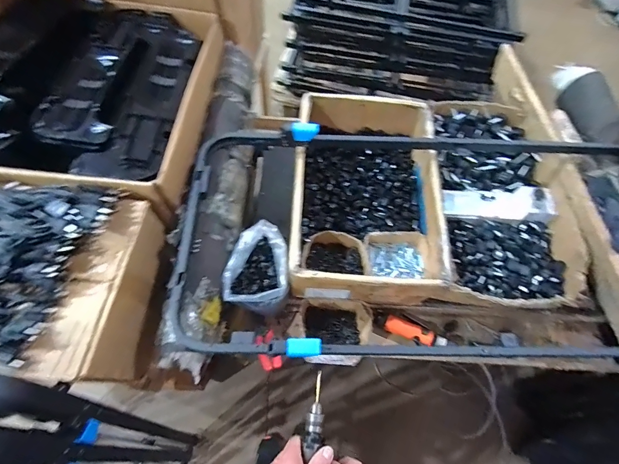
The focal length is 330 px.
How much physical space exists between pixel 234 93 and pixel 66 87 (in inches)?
15.28

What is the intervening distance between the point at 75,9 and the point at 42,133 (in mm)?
369

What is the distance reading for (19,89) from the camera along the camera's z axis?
703mm

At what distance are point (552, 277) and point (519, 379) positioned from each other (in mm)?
839

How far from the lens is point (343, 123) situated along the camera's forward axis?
955mm

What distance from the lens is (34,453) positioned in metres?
0.481

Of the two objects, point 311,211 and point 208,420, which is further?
point 208,420

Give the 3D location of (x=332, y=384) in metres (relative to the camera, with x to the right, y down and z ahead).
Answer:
(0.095, 0.632, 1.371)

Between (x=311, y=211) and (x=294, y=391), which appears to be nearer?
(x=311, y=211)

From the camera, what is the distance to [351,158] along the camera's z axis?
1.002 meters

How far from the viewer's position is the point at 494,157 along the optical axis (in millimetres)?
951

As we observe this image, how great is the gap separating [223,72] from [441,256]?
2.489 ft

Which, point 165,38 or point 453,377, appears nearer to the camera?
point 165,38

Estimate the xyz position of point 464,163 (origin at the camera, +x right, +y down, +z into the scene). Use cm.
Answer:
(44.0, -19.5, 93.9)

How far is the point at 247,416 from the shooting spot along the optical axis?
4.303ft

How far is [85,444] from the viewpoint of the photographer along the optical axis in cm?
57.0

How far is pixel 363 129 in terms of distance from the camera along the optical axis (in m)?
0.965

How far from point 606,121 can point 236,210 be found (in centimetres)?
105.1

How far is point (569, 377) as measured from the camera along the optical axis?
4.027 feet

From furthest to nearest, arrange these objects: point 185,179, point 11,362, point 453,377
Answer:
point 453,377, point 185,179, point 11,362

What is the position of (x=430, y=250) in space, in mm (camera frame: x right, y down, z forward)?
(296, 45, 810)

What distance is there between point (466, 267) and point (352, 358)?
356 millimetres

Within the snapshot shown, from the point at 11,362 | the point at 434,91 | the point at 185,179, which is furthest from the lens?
the point at 434,91
